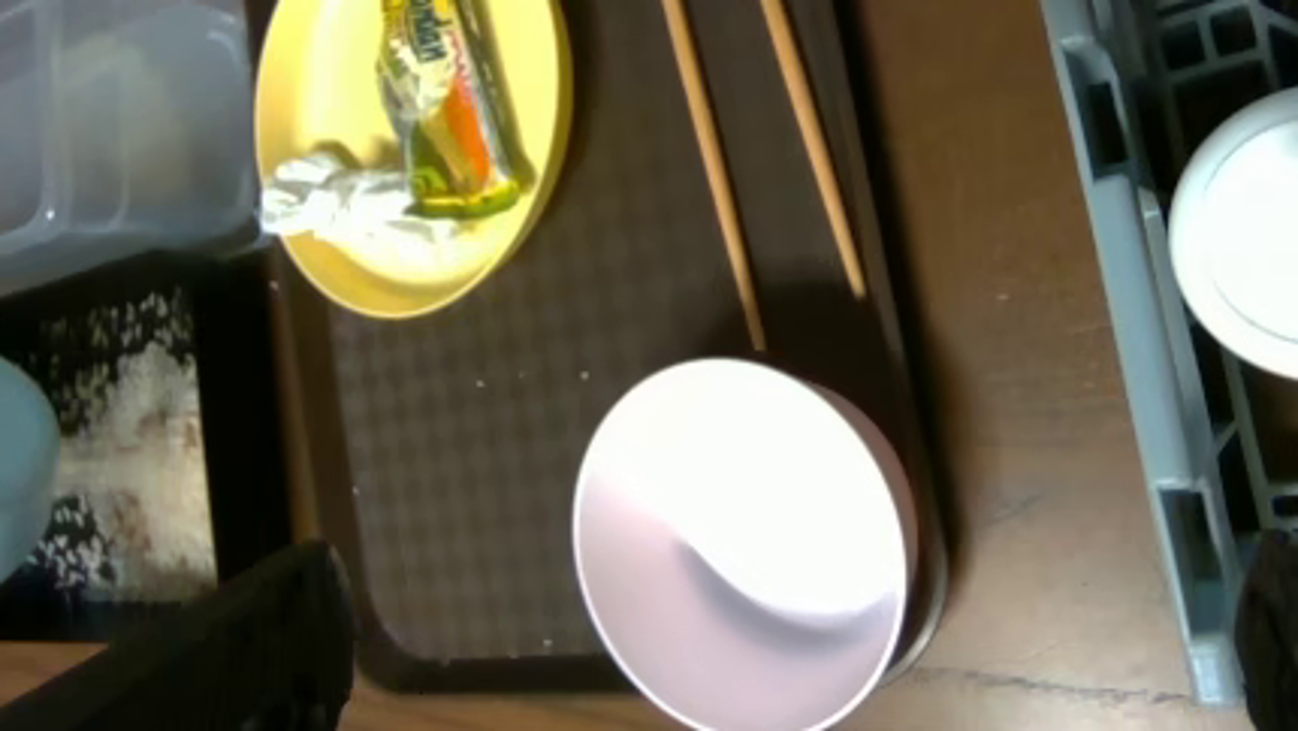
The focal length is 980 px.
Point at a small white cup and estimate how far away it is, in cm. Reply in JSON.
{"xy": [747, 533], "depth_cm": 34.9}
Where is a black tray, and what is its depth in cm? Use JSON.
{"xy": [454, 400], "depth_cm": 42.2}
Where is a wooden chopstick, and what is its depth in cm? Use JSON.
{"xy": [741, 279], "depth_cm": 35.1}
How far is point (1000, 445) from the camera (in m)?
0.312
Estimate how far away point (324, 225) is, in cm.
42.9
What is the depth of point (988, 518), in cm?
31.4
